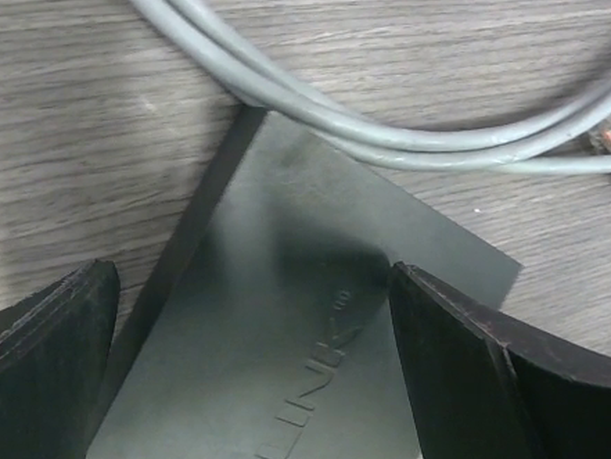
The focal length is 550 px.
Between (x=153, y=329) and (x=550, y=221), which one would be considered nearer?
(x=153, y=329)

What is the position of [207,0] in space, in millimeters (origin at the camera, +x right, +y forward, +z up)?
(-27, 144, 62)

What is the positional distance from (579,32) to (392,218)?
109mm

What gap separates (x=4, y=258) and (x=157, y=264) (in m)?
0.040

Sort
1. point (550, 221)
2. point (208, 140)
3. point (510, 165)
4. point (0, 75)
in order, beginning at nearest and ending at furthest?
point (0, 75), point (208, 140), point (510, 165), point (550, 221)

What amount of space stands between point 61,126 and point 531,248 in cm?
17.0

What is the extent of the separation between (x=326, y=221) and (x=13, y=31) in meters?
0.092

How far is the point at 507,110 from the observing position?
7.58 inches

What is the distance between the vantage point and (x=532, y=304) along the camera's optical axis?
0.716 feet

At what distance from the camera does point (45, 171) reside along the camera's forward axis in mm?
137

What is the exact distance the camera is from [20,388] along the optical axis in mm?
87

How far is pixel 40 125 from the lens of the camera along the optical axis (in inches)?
5.28

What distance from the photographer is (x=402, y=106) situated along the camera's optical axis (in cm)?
17.5

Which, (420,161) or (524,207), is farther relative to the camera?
(524,207)

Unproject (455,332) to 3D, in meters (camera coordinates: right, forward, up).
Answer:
(0.027, 0.102, -0.019)

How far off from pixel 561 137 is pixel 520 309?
69mm

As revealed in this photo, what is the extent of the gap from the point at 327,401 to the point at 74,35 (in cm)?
12.1

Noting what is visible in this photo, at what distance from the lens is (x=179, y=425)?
0.142m

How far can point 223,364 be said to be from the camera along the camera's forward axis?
0.143 metres

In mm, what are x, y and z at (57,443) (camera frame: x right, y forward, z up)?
(-48, 103, -41)

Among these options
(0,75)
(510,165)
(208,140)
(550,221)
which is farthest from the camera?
(550,221)

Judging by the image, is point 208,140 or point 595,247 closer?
point 208,140

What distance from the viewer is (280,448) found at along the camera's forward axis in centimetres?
15.6
